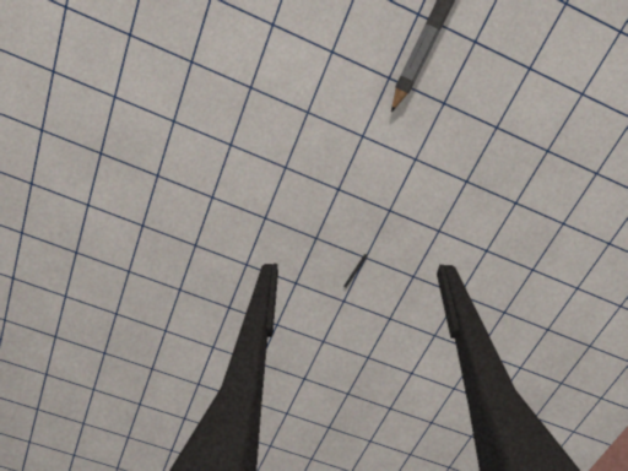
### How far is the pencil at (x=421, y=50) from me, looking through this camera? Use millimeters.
276 mm

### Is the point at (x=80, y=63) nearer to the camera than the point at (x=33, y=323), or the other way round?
the point at (x=80, y=63)

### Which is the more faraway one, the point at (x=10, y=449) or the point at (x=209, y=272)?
the point at (x=10, y=449)

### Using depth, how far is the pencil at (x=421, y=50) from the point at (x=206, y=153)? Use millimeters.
159 mm

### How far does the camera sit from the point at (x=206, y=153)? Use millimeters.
310 mm

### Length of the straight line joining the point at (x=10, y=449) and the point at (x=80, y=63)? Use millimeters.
360 mm

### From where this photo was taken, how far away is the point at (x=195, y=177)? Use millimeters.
316 mm

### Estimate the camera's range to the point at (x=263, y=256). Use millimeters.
338 mm

